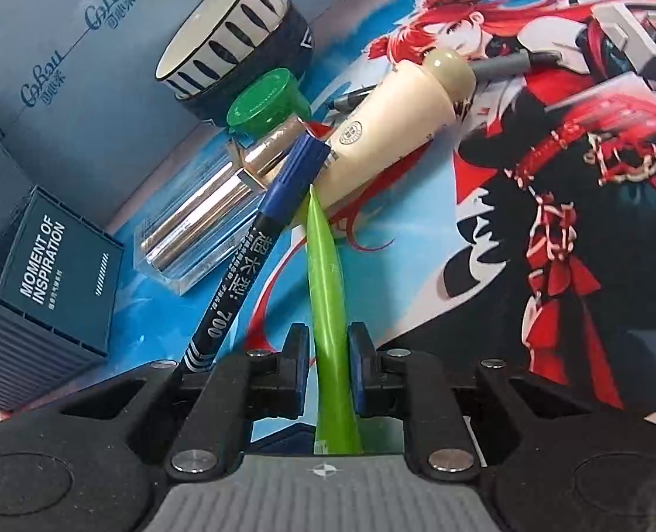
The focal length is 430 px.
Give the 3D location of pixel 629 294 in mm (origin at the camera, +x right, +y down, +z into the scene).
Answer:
(99, 12, 118)

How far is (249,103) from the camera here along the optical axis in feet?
0.79

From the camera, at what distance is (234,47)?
24.2cm

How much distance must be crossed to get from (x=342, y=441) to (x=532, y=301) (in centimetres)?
7.9

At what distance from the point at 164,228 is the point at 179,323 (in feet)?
0.18

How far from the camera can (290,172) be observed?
6.38 inches

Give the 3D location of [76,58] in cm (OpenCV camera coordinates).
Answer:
(-20.8, -16.7, 28.6)

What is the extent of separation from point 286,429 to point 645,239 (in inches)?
5.93

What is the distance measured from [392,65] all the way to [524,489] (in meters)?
0.25

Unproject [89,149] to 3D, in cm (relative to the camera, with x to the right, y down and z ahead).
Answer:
(-21.4, -10.1, 34.0)

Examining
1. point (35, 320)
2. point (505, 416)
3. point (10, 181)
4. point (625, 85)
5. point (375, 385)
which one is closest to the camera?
point (505, 416)

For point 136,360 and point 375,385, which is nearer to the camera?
point 375,385

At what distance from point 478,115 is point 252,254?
4.89 inches

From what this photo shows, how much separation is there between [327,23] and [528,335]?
0.31 metres

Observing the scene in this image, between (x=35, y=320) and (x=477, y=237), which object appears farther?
(x=35, y=320)

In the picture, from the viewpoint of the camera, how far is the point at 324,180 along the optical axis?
182 mm

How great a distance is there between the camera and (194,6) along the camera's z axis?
0.990 ft

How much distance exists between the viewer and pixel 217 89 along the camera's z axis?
0.26 meters

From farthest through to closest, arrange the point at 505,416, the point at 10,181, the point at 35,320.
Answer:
1. the point at 10,181
2. the point at 35,320
3. the point at 505,416

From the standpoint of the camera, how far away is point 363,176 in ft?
0.60

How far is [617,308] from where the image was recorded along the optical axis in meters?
0.12

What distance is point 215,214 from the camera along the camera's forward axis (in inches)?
8.87
